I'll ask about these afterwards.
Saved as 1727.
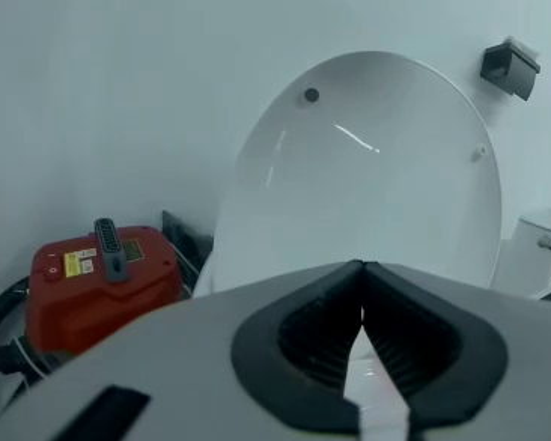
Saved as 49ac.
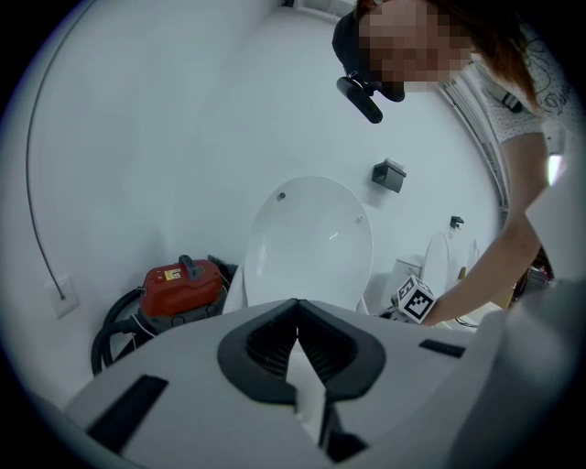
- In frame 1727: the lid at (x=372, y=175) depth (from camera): 9.4 inches.
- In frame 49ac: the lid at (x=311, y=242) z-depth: 15.2 inches.
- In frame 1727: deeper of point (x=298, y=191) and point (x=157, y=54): Point (x=157, y=54).
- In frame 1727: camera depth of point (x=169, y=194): 25.0 inches.
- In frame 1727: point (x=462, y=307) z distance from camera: 2.3 inches.
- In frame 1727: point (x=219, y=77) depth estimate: 19.7 inches.
